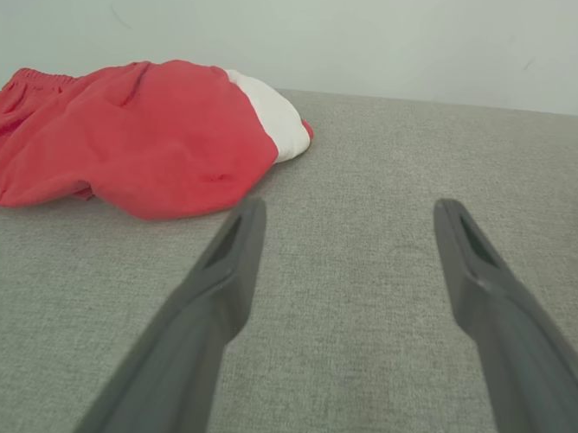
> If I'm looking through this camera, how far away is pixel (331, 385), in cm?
18.1 centimeters.
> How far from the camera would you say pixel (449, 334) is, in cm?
19.4 centimeters.
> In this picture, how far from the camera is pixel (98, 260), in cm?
23.8 centimeters.
